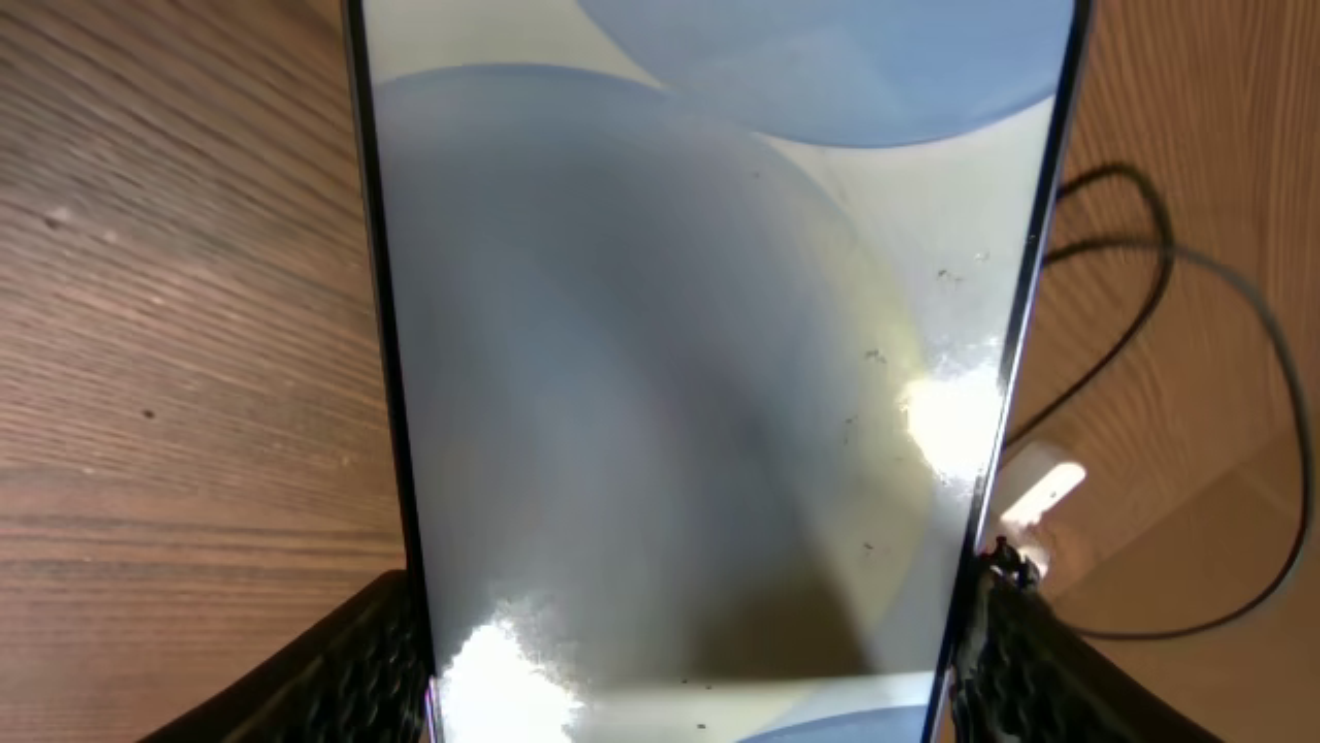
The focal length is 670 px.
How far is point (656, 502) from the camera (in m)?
0.09
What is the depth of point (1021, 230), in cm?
7.6
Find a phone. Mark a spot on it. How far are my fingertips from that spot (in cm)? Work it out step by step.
Where the fingertips would meet: pixel (655, 610), depth ≈ 9.5 cm
Phone: pixel (708, 197), depth ≈ 7.4 cm
Ahead = object depth − fingertip depth = 7.4 − 9.5 = -2.1 cm
Right of the fingertips ≈ 0.6 cm
Down from the fingertips ≈ -5.3 cm
Straight-line distance = √(ahead² + right² + down²) = √((-2.1)² + 0.6² + (-5.3)²) = 5.7 cm
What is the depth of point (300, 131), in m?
0.16
